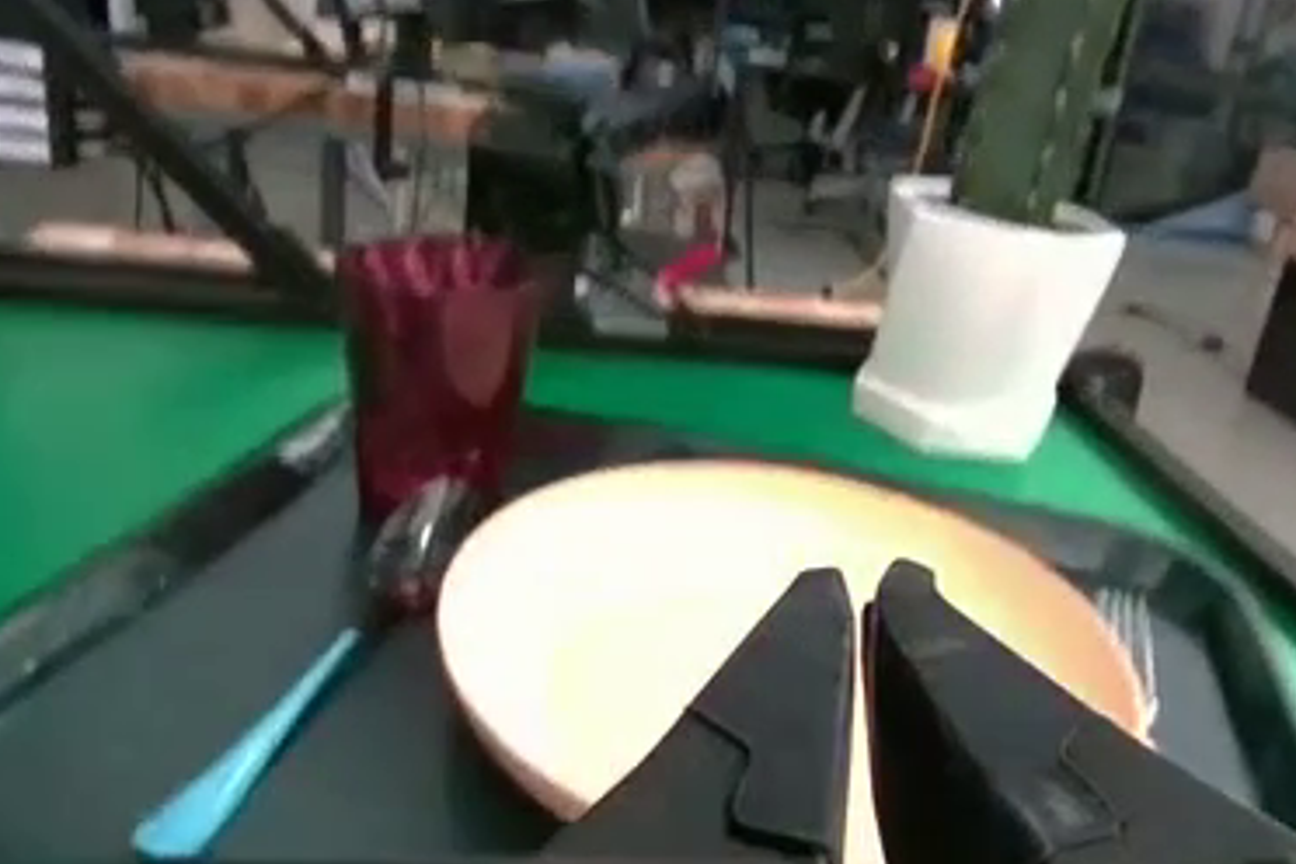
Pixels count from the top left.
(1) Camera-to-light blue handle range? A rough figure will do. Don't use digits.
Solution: Thirty-three centimetres.
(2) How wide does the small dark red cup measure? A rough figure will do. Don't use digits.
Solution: Seven centimetres.
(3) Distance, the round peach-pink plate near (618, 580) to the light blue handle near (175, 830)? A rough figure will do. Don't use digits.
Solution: Nineteen centimetres.
